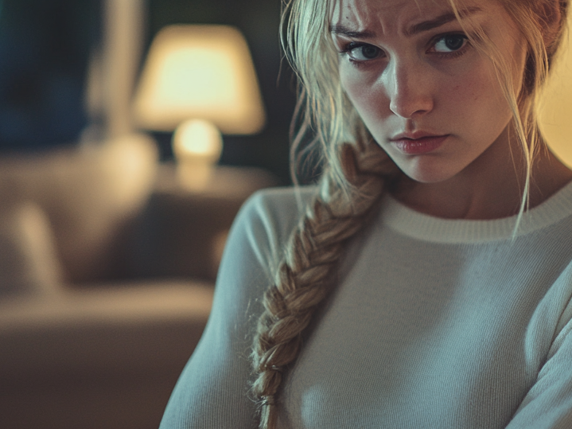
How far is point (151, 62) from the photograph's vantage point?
418 cm

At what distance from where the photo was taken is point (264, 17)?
4.74m

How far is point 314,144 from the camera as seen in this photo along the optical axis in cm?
134

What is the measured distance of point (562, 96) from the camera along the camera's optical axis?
1.09m

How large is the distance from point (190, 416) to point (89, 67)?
3838 mm

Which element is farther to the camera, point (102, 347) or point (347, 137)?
point (102, 347)

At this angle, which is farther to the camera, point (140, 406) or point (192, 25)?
point (192, 25)

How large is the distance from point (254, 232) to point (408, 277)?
209 millimetres

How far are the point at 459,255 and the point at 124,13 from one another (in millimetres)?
3891

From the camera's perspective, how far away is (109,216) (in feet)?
12.8

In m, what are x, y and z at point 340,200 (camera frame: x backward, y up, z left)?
(-1.11, 0.02, -0.06)

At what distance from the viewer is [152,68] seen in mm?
4144

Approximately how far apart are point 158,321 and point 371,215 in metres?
2.28

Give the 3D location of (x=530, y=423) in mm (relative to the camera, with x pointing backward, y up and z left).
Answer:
(-838, -183, -213)

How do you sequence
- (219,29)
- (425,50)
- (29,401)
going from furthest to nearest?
(219,29) → (29,401) → (425,50)

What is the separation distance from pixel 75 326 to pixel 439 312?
2.43 m

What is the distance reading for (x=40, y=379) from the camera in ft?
10.6

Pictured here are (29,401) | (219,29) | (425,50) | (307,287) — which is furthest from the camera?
(219,29)

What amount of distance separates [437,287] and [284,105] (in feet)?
12.8

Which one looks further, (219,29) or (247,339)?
(219,29)

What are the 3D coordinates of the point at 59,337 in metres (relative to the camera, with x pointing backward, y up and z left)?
(-3.23, -0.40, 0.73)

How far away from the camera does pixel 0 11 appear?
4580mm

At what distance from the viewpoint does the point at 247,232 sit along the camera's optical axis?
1.16m
